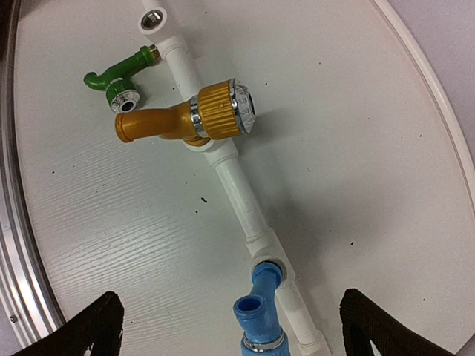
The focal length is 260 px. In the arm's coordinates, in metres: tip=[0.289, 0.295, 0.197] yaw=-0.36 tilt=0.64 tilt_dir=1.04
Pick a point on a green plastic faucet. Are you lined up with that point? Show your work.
Green plastic faucet: at (114, 81)
Spot straight below the gripper: (213, 250)
Error right in the image ~ -0.127 m
Error up in the image ~ 0.200 m
Image right, in the arm's axes = (cos(yaw), sin(yaw)) = (cos(-0.36), sin(-0.36)) = (0.936, -0.352)
Image up, in the arm's axes = (-sin(yaw), cos(yaw)) = (0.352, 0.936)
Move = error right * image right + error up * image up = -0.127 * (0.936, -0.352) + 0.200 * (0.352, 0.936) = (-0.048, 0.232) m
Goal = tip + move = (0.289, 0.295) + (-0.048, 0.232) = (0.241, 0.527) m
Distance to move = sqrt((-0.048)**2 + 0.232**2) = 0.237 m
Lined up (within 0.02 m)? 0.237 >= 0.02, so no
